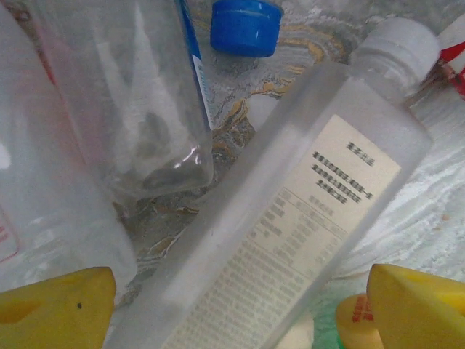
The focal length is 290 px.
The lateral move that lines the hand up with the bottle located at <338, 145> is 34 mm to the right.
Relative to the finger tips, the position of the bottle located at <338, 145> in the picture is higher.
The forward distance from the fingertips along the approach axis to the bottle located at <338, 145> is 25 mm.
